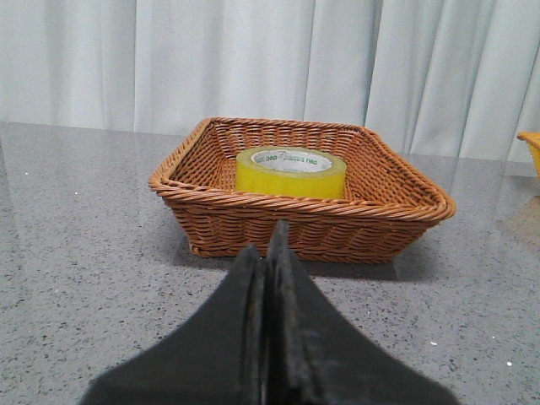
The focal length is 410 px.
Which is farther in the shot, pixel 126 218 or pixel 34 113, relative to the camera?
pixel 34 113

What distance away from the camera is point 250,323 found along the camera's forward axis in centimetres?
8.1

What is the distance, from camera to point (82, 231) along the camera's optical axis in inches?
14.93

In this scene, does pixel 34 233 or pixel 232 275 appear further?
pixel 34 233

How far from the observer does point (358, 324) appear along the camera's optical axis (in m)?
0.278

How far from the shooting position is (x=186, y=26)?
0.718 m

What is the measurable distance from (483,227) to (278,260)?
1.402 ft

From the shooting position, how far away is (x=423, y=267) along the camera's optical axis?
36.1 cm

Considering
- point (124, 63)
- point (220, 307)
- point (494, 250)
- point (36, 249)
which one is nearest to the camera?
point (220, 307)

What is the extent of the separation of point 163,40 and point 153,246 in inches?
18.99

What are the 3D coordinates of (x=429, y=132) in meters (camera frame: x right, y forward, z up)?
(0.301, 0.787, 0.096)

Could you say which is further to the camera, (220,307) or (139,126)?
(139,126)

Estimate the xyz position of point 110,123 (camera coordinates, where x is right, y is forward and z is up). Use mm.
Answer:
(-300, 776, 112)

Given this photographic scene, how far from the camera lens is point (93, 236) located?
1.219ft

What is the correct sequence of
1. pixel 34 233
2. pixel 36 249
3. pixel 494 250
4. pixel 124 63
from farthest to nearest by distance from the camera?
1. pixel 124 63
2. pixel 494 250
3. pixel 34 233
4. pixel 36 249

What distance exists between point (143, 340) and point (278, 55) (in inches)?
23.27

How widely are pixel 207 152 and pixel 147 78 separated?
0.305 metres

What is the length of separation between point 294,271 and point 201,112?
705mm

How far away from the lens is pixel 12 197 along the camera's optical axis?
0.447 metres

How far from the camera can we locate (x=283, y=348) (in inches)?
3.08

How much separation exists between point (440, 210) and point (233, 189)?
24.8 centimetres

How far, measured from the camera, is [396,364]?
65 mm

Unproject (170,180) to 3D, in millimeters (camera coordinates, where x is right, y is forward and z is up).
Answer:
(-77, 315, 3)
